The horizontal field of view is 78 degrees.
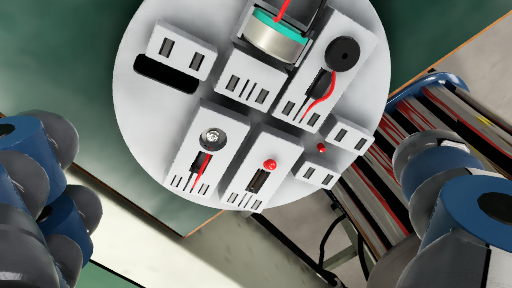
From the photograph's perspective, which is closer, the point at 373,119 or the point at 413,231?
the point at 373,119

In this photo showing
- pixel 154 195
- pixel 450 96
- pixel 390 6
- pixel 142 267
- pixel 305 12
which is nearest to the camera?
pixel 305 12

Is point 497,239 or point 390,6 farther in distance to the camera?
point 390,6

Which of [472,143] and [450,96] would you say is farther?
[450,96]

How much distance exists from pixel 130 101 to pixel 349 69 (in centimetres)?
9.3

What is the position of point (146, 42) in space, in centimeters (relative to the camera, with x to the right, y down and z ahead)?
(-4.3, -4.0, 12.4)

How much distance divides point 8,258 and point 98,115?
0.113 metres

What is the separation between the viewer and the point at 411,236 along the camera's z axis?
1.211 feet

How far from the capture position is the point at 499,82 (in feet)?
3.656

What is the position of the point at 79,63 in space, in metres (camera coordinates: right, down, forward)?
(-0.078, -0.036, 0.140)

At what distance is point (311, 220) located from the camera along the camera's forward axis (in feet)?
4.346

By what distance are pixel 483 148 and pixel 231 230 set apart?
0.359m

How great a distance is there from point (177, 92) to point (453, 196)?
0.352 ft

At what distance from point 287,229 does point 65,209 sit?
1287 millimetres

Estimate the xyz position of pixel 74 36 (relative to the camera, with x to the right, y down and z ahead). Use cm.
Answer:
(-7.7, -4.5, 13.4)

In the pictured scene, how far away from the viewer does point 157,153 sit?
151 millimetres

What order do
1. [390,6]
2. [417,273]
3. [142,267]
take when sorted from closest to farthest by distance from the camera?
[417,273], [390,6], [142,267]

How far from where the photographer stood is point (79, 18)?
0.131 m

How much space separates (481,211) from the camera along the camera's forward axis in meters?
0.072

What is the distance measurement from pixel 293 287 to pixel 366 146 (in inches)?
8.57

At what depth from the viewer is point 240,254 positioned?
0.880 feet

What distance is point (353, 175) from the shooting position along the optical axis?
50.7 centimetres

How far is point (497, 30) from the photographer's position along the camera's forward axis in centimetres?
100.6
